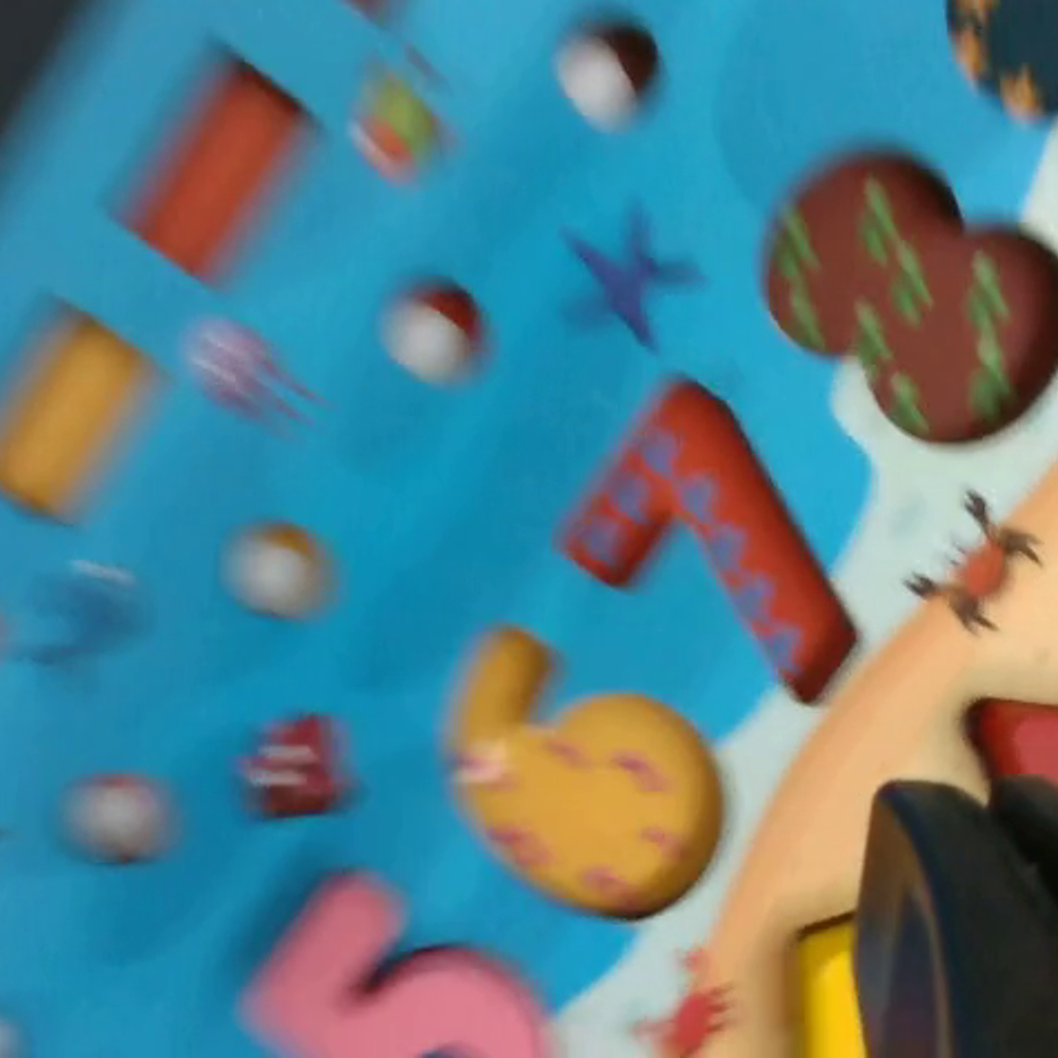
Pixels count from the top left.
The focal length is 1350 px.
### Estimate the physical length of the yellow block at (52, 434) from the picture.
Around 2.6 cm long.

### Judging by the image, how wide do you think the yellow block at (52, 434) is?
roughly 1.5 cm

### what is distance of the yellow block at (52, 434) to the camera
I'd say 18.4 cm.

